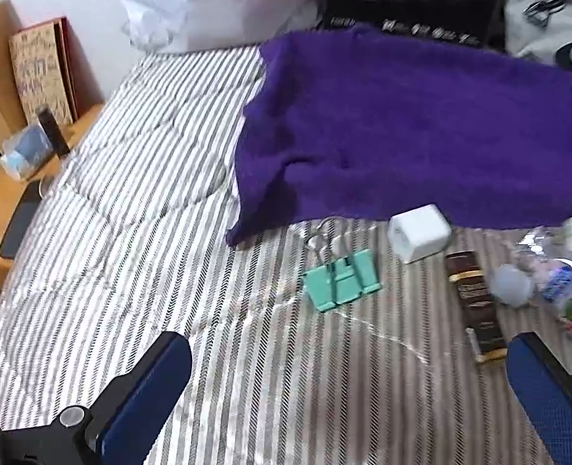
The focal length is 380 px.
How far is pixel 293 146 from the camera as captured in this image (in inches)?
11.12

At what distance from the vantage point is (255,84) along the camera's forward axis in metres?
0.360

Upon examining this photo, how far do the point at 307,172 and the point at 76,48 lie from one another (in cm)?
63.4

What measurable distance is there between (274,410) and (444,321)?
0.370 feet

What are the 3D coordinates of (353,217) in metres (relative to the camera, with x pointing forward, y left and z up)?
(0.255, -0.046, 0.010)

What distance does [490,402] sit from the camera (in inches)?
6.90

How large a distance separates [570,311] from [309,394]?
0.557ft

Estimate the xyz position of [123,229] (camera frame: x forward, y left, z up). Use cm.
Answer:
(26.6, 12.3, 0.2)

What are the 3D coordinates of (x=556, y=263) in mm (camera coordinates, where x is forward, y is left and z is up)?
(192, -168, -21)

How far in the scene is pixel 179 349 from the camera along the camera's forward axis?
0.345ft

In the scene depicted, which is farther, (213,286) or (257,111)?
(257,111)

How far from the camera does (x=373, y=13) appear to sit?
15.40 inches

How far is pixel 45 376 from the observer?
200mm

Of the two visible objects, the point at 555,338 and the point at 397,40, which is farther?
the point at 397,40

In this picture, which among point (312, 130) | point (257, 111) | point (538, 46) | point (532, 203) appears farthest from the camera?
point (538, 46)

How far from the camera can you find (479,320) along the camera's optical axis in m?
0.198

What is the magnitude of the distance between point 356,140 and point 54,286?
26.2 centimetres

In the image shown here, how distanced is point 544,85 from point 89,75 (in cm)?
76.5

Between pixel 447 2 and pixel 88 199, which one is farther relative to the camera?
pixel 447 2

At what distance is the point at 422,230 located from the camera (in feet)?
0.724

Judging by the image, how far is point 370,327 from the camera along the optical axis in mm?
211

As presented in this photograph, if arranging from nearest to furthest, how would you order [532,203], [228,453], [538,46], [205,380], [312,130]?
[228,453] → [205,380] → [532,203] → [312,130] → [538,46]

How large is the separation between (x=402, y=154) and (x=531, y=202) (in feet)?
0.358
